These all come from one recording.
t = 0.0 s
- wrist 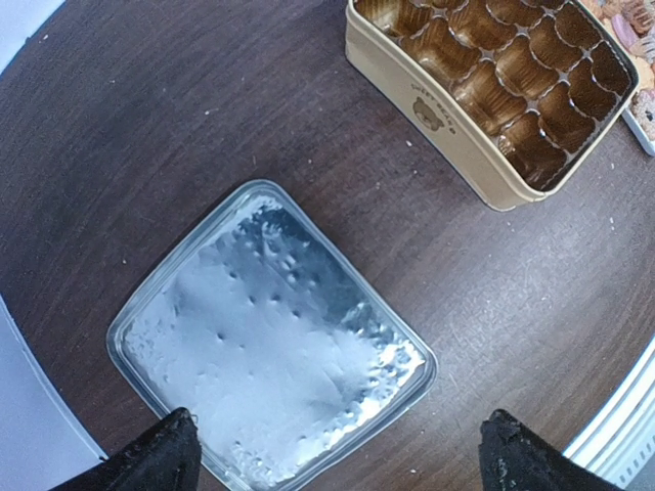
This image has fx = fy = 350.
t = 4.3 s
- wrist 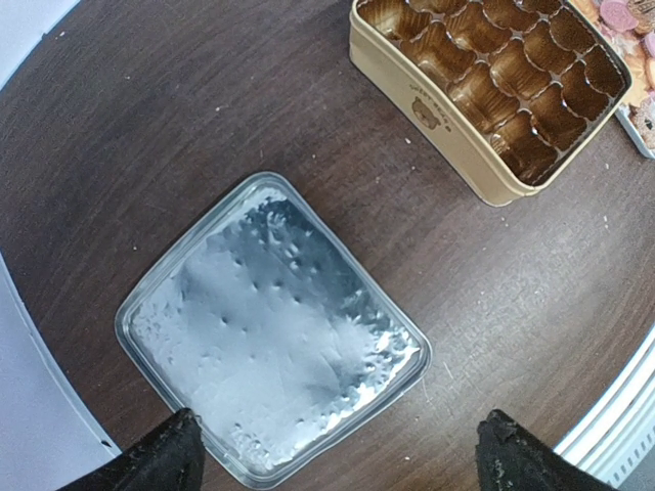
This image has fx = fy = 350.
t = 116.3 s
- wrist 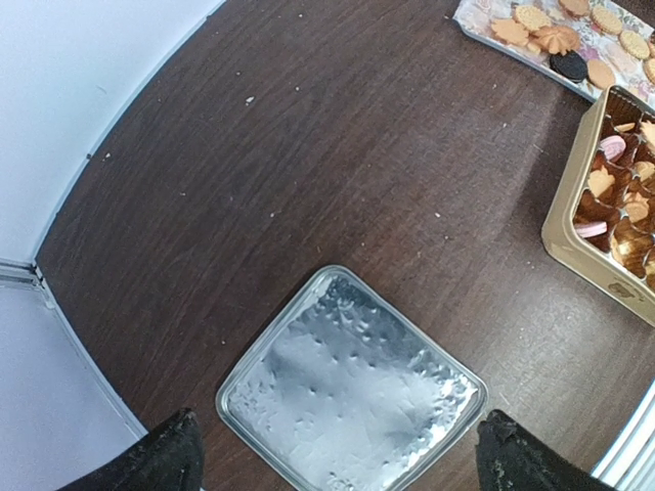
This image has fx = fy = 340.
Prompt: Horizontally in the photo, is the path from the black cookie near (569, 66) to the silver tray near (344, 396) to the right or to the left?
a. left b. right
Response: a

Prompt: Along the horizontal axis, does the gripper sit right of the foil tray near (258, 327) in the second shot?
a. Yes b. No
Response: a

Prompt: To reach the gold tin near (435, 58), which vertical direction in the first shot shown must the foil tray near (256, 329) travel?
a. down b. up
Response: b

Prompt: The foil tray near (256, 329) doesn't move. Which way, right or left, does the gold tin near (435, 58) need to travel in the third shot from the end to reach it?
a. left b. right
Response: a

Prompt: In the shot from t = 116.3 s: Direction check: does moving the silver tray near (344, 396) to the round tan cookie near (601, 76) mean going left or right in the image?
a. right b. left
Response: a

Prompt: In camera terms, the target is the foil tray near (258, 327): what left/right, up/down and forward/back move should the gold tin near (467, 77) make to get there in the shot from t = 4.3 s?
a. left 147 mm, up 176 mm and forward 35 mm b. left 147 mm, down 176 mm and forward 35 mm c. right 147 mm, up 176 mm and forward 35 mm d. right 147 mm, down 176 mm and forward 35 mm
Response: b

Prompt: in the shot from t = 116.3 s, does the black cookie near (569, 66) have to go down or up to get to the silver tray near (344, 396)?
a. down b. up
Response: a

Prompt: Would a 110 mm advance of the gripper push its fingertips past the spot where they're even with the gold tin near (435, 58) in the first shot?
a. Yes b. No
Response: b

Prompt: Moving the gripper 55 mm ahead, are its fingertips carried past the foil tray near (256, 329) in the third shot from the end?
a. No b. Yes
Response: a

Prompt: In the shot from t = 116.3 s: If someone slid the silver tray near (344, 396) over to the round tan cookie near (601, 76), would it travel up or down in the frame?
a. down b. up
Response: b

